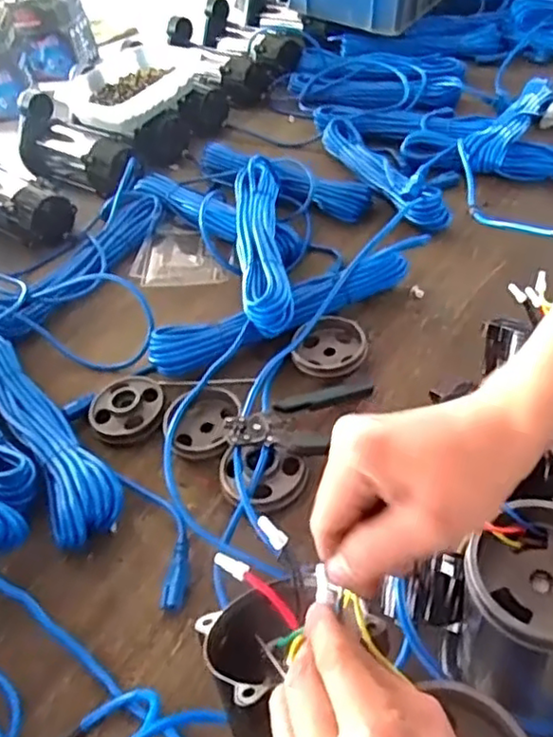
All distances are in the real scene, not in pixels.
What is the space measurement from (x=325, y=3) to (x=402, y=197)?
0.750 meters

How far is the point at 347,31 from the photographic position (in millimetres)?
1431

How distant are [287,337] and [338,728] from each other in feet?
1.985

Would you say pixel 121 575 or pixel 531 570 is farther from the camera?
pixel 121 575

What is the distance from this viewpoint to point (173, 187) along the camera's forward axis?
3.482 feet

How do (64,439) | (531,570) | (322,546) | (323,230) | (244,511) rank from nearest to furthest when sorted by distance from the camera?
1. (322,546)
2. (531,570)
3. (244,511)
4. (64,439)
5. (323,230)

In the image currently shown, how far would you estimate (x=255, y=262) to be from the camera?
80.4 cm

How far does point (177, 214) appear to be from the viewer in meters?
1.047

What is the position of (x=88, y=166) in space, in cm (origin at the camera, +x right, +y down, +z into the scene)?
(-33.9, -36.4, 113.9)

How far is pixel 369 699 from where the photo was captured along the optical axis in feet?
0.938

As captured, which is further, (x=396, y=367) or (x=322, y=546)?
(x=396, y=367)

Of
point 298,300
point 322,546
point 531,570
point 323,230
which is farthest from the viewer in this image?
point 323,230

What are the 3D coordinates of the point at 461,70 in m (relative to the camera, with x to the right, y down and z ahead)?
(0.388, -0.625, 1.301)

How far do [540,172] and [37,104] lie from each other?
0.904 meters

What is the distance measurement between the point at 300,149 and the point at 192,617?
878 millimetres

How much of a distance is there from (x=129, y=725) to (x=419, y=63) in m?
1.262

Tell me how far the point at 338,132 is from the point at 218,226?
307mm

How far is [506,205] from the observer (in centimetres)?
99.3

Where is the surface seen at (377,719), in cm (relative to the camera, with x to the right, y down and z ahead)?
(4.1, 14.0, 27.6)

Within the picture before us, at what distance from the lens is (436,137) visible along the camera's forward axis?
1.065 meters

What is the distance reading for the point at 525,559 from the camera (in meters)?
0.427

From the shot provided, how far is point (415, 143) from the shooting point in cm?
106.4

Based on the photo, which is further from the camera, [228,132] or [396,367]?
[228,132]
